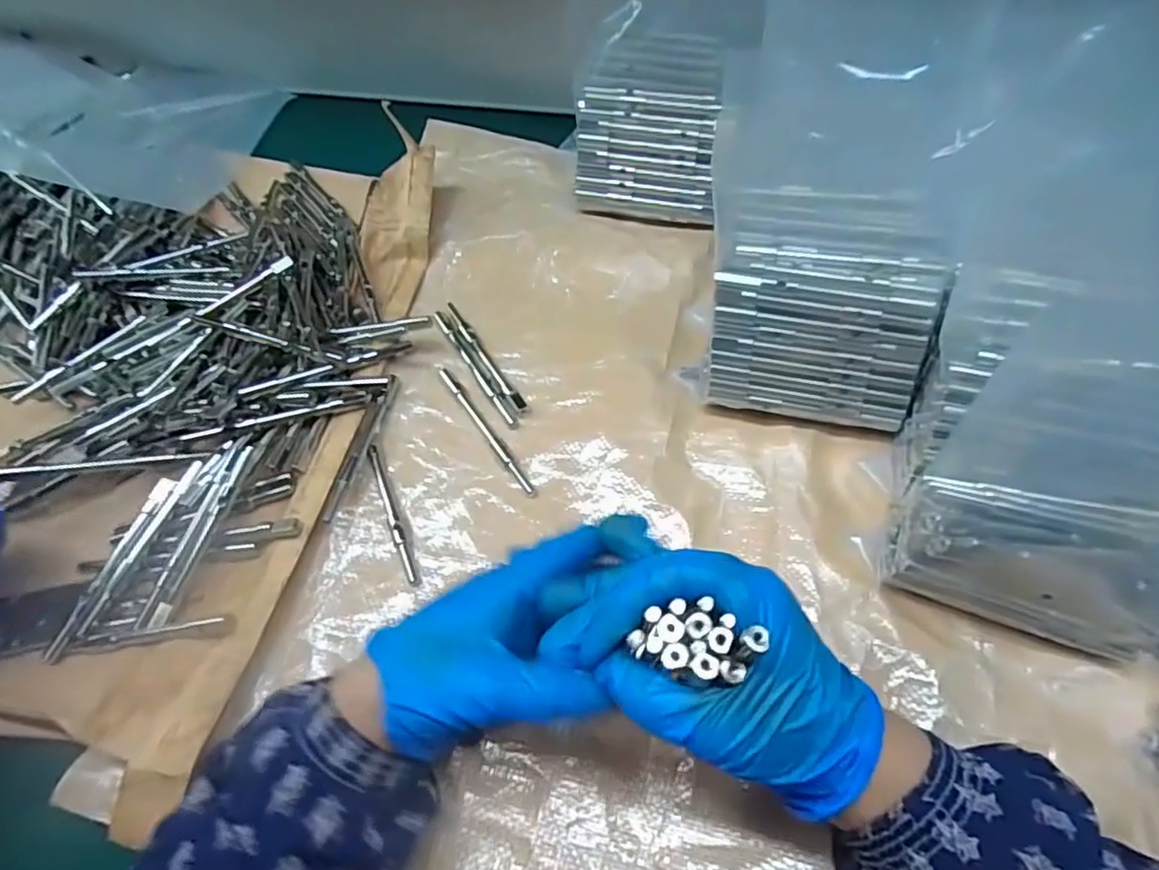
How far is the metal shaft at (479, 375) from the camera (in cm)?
42.8
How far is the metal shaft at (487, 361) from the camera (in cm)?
43.1
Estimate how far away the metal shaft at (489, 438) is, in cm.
40.6
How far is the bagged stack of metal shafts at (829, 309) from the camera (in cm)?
37.9
